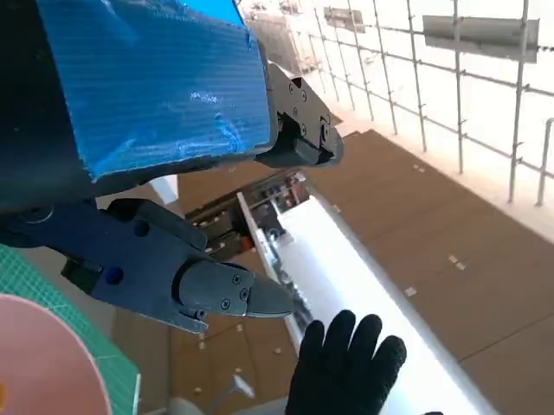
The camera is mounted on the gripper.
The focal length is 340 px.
Please tell me the depth of point (x=393, y=73) as seen from the camera.
Answer:
3.74 m.
depth of point (x=318, y=182)
Answer:
3.19 m.
Estimate depth: point (x=189, y=207).
Answer:
3.72 m.
Of point (x=537, y=310) and point (x=362, y=47), which is a longer way from the camera?
Answer:
Point (x=362, y=47).
What is the depth value of point (x=169, y=386)?
Answer:
1.92 m.
What's the z-distance of point (x=321, y=38) from the camera?
Answer:
4.67 m.
